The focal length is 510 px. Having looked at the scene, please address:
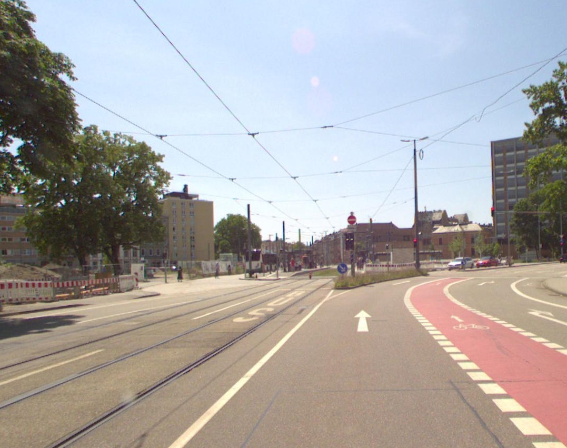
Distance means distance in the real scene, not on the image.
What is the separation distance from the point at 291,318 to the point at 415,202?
107 feet

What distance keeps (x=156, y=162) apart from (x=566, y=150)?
198ft

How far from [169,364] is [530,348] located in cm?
613

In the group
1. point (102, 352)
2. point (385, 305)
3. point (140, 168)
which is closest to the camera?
point (102, 352)

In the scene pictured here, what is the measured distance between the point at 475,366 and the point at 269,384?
120 inches

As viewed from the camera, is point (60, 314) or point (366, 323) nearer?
point (366, 323)

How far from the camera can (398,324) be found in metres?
12.4

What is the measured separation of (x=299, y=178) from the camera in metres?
25.1

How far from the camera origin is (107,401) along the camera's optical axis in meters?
6.15

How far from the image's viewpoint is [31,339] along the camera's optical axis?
1265 centimetres

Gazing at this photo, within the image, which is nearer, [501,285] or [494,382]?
[494,382]

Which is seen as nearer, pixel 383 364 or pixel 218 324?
pixel 383 364

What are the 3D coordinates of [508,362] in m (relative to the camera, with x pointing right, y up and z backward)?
(3.45, -2.09, -7.23)

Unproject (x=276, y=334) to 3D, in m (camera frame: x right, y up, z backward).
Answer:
(-0.09, -2.45, -11.42)

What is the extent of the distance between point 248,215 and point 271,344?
41.5 meters

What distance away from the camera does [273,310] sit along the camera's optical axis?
56.7 ft

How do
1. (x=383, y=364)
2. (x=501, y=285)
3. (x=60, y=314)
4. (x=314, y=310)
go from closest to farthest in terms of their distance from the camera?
(x=383, y=364), (x=314, y=310), (x=60, y=314), (x=501, y=285)

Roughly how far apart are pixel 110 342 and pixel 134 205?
69.1 metres

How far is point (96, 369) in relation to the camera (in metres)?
8.35

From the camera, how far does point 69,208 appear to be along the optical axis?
69.5m

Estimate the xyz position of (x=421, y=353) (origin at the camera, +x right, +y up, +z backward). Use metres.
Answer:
(2.39, -2.18, -8.31)

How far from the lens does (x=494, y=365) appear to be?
276 inches

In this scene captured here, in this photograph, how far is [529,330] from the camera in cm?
1030
